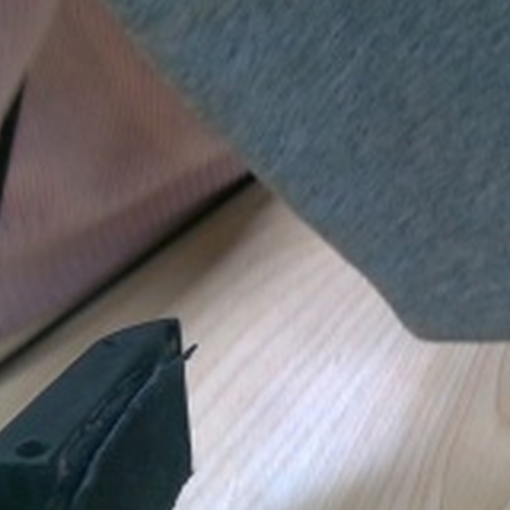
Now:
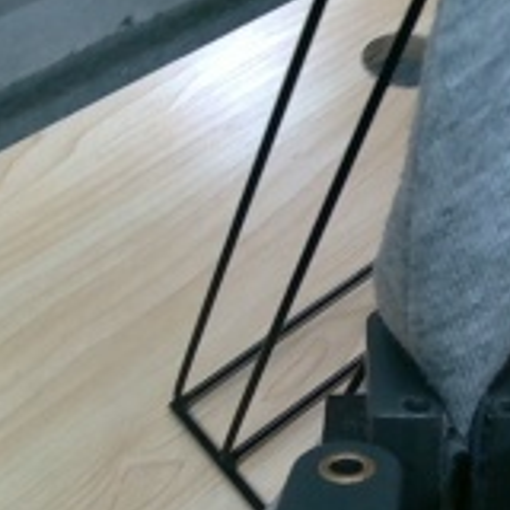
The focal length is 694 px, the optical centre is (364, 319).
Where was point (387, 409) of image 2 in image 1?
on the gripper
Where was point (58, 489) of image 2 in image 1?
out of view
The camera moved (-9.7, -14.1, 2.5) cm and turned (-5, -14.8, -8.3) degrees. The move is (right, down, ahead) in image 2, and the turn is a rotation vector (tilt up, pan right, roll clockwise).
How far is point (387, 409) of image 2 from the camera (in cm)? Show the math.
In image 1: it moves with the camera, so can't triangulate
Depth: about 8.2 cm
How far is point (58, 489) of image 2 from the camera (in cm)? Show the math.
In image 1: out of view, so can't triangulate
Depth: about 24.2 cm
